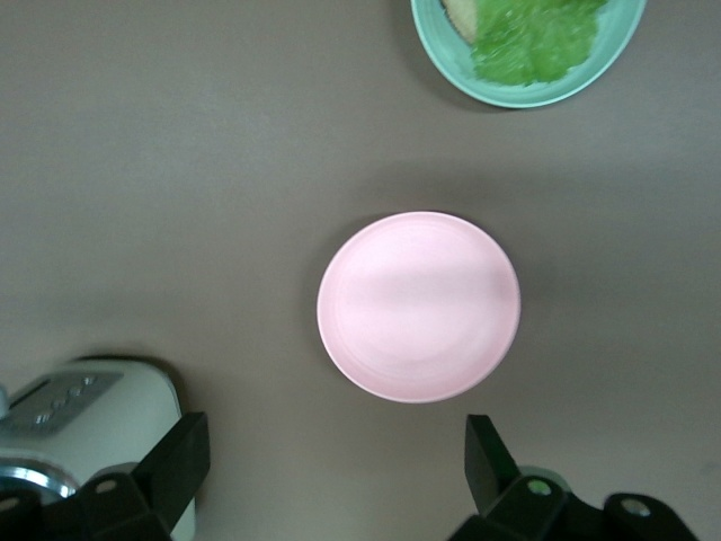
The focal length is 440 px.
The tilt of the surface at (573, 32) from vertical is 76°.
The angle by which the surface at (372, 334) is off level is 5°.
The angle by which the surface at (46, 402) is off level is 89°.
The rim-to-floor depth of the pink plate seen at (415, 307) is 0.7 inches.
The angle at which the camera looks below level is 77°.
